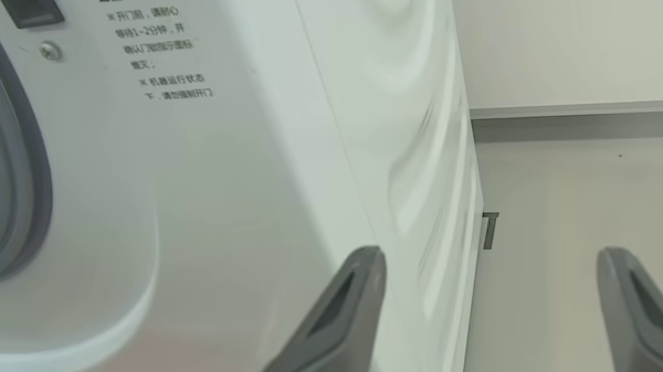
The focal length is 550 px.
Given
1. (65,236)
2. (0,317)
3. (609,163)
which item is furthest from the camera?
(609,163)

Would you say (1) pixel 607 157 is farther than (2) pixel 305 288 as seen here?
Yes

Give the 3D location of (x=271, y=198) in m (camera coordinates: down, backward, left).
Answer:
(0.006, -0.276, 0.028)

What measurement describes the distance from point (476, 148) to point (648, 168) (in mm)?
309

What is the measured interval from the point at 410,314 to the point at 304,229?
0.540ft

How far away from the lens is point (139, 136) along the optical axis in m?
0.271

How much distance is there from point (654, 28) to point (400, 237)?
62.1cm

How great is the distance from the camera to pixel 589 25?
787mm

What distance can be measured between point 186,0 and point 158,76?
0.121 feet

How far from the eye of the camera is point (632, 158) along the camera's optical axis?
2.773ft

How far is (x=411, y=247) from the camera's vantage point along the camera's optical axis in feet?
1.392

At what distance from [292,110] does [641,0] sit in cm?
71.0

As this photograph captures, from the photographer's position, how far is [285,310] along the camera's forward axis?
12.84 inches

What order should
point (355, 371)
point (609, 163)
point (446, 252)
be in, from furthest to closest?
point (609, 163)
point (446, 252)
point (355, 371)

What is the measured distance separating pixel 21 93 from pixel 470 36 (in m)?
0.687

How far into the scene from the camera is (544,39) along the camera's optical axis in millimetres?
821

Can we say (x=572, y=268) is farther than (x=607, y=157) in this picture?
No

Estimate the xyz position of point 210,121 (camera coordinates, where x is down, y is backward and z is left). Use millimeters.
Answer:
(-27, -257, 50)

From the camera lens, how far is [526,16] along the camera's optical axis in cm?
81.2

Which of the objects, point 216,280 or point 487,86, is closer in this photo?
point 216,280

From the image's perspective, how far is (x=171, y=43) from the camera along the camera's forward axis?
0.240 metres

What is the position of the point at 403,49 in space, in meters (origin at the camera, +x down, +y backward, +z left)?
(-0.112, -0.455, -0.058)

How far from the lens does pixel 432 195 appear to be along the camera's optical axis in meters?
0.503
